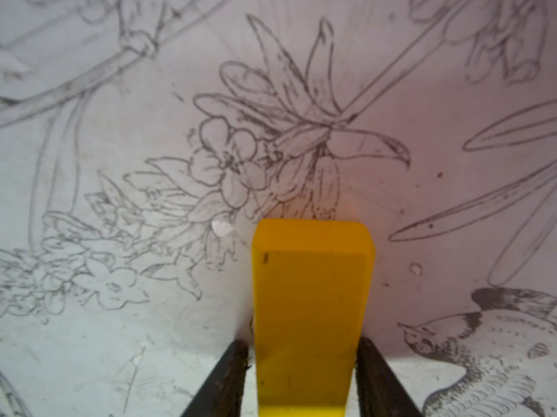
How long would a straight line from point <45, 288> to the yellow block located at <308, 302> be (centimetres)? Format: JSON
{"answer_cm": 9.1}

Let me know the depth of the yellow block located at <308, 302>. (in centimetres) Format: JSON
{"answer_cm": 7.0}

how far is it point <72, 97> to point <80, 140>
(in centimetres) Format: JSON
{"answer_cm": 1.0}

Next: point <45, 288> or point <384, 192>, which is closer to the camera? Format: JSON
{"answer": "point <384, 192>"}

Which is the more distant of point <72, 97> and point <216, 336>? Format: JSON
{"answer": "point <216, 336>"}

